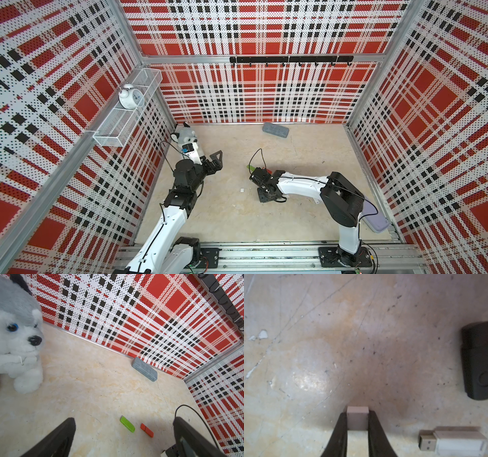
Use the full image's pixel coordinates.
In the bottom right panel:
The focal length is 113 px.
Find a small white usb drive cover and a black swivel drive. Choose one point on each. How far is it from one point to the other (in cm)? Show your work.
Small white usb drive cover: at (358, 419), depth ≈ 9.1 cm
Black swivel drive: at (478, 361), depth ≈ 8.0 cm
Gap across the image ≈ 9.7 cm
Depth gap = 9.1 − 8.0 = 1.1 cm
Distance = √(gap across the image² + depth gap²) = √(9.7² + 1.1²) = 9.8 cm
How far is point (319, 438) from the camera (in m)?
0.10
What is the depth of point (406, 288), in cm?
7.9
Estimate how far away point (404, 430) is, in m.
0.10
